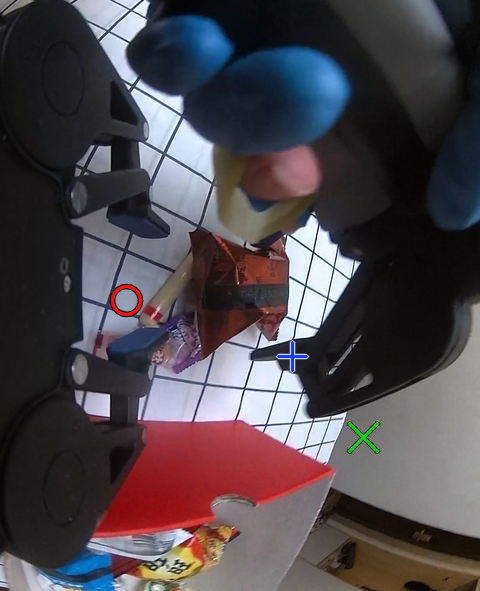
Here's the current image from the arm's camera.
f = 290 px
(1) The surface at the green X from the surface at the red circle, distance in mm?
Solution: around 1092 millimetres
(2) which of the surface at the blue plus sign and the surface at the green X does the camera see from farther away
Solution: the surface at the green X
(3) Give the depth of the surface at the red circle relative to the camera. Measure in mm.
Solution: around 180 millimetres
